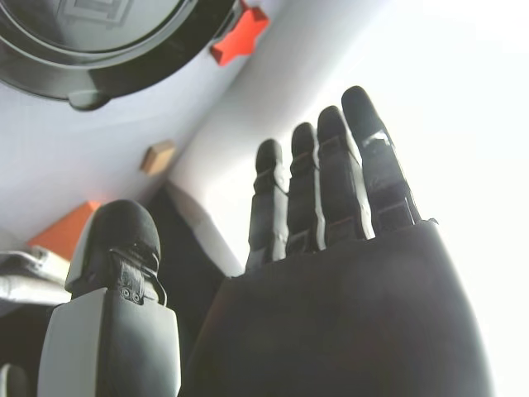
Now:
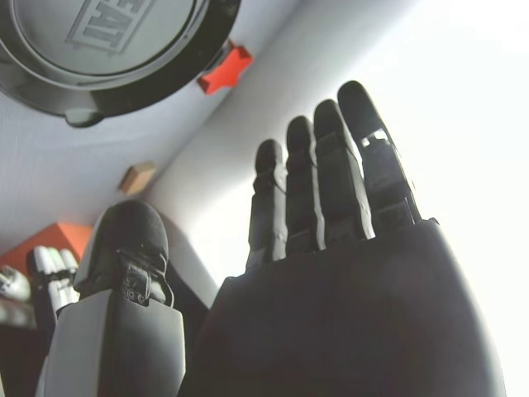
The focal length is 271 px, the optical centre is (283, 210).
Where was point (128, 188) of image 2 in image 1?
[149, 169]
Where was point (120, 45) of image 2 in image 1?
[118, 16]
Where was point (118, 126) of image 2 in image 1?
[130, 106]
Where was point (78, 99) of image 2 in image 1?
[79, 80]
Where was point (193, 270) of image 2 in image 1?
[218, 248]
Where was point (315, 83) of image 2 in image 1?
[341, 46]
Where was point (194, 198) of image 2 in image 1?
[215, 176]
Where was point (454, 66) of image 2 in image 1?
[509, 17]
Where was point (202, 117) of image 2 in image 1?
[218, 91]
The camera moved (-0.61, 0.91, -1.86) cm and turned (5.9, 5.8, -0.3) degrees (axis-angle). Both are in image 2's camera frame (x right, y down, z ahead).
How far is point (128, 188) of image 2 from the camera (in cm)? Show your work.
Match in image 1: (149, 169)
Lens distortion: small
With the camera's turn undone = (149, 169) rotated by (-5.9, -5.8, 0.3) degrees = (115, 195)
Parallax in x = 115 - 128 = -13 px
Pixels from centre = 115 - 283 = -168 px
Depth = (focal length * move right - pixels from centre * move ahead) / parallax = (271 * (-0.61) - (-168) * (-1.86)) / (-13) = (-165.31 - 312.48) / (-13) = -477.79 / (-13) = 36.8 cm
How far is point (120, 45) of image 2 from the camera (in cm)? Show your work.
Match in image 1: (118, 16)
Lens distortion: small
With the camera's turn undone = (118, 16) rotated by (-5.9, -5.8, 0.3) degrees = (92, 43)
Parallax in x = 92 - 120 = -28 px
Pixels from centre = 92 - 283 = -191 px
Depth = (focal length * move right - pixels from centre * move ahead) / parallax = (271 * (-0.61) - (-191) * (-1.86)) / (-28) = (-165.31 - 355.26) / (-28) = -520.57 / (-28) = 18.6 cm
